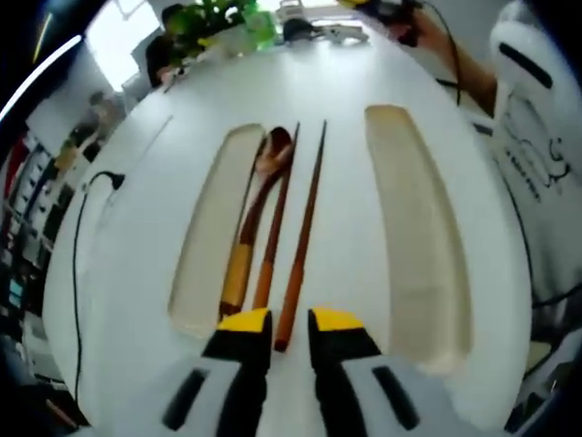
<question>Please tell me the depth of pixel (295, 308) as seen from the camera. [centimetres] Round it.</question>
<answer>That's 13 cm.</answer>
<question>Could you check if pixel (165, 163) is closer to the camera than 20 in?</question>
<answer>yep</answer>
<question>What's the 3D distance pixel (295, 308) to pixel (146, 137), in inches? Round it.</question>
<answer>The distance is about 20 in.</answer>
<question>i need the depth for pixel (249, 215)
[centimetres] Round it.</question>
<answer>I'd say 17 cm.</answer>
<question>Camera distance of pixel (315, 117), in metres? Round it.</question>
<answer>Roughly 0.22 m.</answer>
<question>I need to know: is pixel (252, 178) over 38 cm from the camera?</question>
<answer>nope</answer>
